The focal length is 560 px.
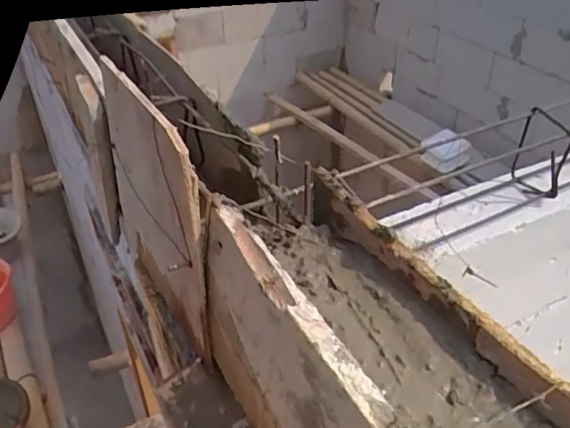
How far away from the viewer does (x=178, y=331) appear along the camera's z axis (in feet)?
1.815

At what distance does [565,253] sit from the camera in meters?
0.784

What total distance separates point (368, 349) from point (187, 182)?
16.5 centimetres

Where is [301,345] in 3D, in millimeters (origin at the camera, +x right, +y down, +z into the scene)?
(9, 73, 309)

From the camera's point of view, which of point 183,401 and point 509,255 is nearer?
point 183,401

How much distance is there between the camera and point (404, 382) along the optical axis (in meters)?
0.315

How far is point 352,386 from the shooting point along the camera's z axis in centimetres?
27.7

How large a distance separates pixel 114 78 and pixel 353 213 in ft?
0.877

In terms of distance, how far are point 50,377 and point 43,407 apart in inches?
5.33

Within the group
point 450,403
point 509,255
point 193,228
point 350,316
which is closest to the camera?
point 450,403

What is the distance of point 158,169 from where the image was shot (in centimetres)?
44.7

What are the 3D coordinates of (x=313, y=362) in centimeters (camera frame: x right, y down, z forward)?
(1.5, 8.0, 29.9)

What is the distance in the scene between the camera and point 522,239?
0.679m

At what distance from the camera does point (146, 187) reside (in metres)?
0.498

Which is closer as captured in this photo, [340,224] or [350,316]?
[350,316]

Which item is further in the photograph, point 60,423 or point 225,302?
point 60,423

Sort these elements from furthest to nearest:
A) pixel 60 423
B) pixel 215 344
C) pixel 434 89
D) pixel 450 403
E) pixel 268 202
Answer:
pixel 434 89, pixel 60 423, pixel 268 202, pixel 215 344, pixel 450 403

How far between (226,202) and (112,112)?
21.7 cm

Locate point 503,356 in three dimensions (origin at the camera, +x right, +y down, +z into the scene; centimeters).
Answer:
(12.3, 8.0, 31.4)

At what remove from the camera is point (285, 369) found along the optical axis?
33.2 cm

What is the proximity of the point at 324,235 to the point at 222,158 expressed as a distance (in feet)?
0.772

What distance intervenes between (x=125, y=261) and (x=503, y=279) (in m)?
0.679

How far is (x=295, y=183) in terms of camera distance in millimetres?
550
